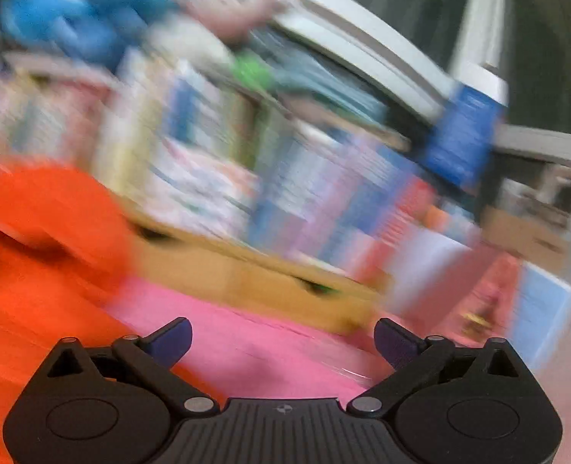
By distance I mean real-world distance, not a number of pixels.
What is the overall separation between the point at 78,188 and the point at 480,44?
0.935 m

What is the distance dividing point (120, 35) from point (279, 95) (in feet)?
0.818

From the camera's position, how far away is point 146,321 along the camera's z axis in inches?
10.53

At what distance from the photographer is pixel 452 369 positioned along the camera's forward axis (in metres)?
0.073

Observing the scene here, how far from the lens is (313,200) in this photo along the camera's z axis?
39.1 cm

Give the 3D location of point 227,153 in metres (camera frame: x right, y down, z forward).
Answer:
(-0.081, -0.112, 0.390)

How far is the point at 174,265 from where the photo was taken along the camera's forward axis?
345mm

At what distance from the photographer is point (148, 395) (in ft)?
0.173

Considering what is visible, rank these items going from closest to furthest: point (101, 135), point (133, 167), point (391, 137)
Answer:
point (101, 135) → point (133, 167) → point (391, 137)

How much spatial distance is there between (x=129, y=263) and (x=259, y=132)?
9.90 inches

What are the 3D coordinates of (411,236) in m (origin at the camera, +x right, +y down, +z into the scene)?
(0.213, 0.005, 0.456)

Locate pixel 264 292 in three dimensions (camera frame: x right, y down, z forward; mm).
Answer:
(-28, 82, 385)

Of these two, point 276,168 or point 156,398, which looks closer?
point 156,398

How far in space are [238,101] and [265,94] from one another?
0.040m

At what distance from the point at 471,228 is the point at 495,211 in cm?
7.0

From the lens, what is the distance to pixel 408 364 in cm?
7.0

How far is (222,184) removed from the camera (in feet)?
1.106

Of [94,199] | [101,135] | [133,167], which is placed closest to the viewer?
[94,199]

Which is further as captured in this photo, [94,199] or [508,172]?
[508,172]

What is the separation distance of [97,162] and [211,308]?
9.54 inches

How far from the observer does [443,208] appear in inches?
16.92

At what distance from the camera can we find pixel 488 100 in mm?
381
